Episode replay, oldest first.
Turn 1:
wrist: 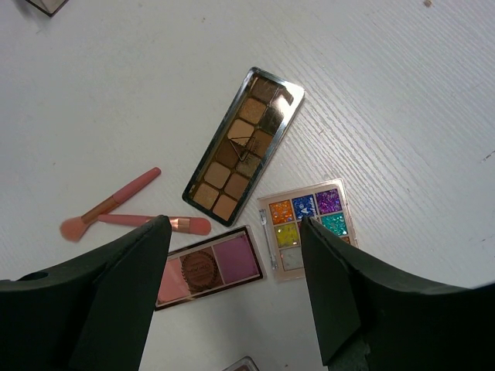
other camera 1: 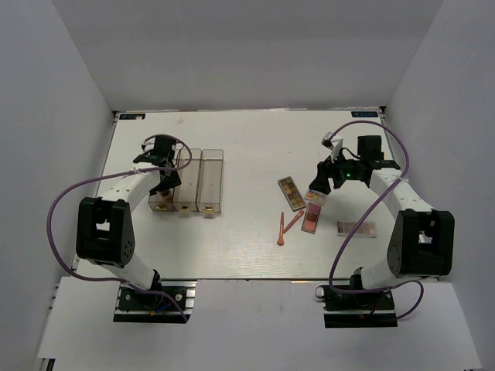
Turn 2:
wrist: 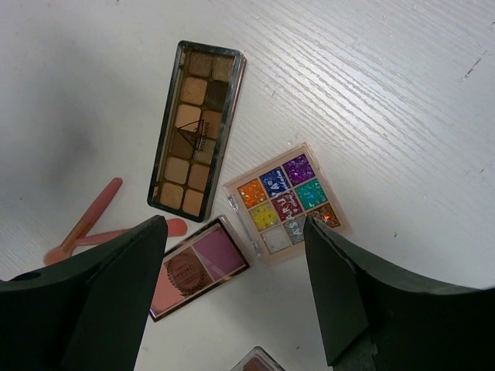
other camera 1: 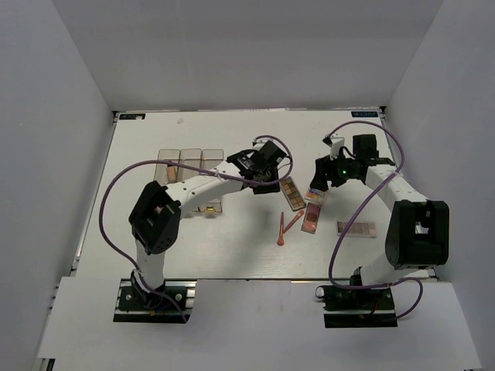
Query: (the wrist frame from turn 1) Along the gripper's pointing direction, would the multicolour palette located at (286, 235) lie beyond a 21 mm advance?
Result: yes
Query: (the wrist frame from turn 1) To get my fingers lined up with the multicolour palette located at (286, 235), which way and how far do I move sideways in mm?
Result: Something like 38 mm right.
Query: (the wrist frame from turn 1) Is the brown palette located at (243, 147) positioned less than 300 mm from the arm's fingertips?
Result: yes
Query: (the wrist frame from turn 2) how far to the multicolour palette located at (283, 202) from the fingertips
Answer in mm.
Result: approx 75 mm
